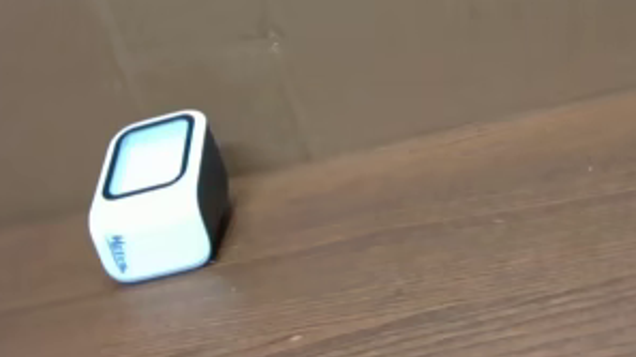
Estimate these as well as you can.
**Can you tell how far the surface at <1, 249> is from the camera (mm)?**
718 mm

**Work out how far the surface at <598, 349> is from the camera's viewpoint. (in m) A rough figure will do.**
0.34 m

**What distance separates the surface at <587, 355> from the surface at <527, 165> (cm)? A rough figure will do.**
22 cm

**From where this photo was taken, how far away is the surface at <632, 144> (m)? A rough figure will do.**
0.51 m

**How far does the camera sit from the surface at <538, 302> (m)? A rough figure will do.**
0.39 m

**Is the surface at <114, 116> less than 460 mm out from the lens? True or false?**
false

